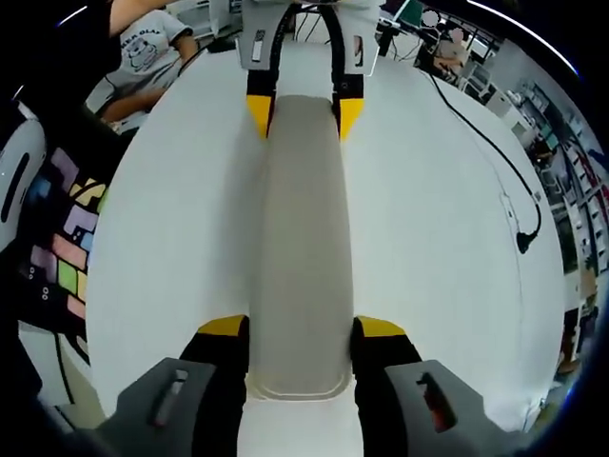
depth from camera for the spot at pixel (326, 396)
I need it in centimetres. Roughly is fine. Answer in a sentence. Looking through the camera, the spot at pixel (326, 396) is about 7 cm away.
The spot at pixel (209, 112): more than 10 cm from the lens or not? yes
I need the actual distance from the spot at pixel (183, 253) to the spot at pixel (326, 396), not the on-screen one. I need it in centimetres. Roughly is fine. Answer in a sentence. The actual distance between the spot at pixel (183, 253) and the spot at pixel (326, 396) is close to 14 cm.
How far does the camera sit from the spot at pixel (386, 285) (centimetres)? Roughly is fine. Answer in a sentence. The spot at pixel (386, 285) is at a depth of 14 cm.
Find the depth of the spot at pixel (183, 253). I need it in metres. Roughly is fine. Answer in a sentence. The estimated depth of the spot at pixel (183, 253) from the camera is 0.14 m.
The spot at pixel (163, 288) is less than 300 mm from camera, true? yes
